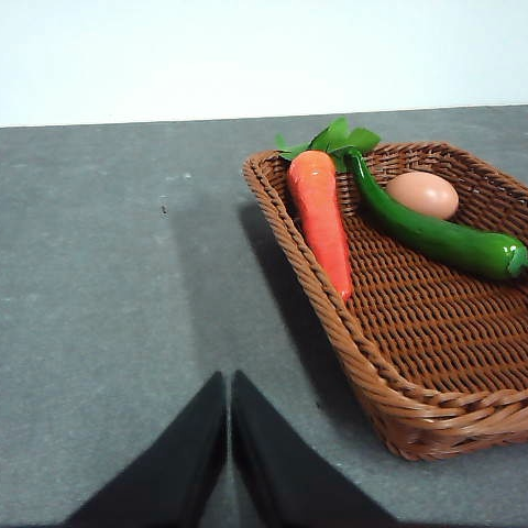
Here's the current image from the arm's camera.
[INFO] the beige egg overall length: 6 cm
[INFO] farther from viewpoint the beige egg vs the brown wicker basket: The beige egg
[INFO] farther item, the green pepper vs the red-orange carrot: The red-orange carrot
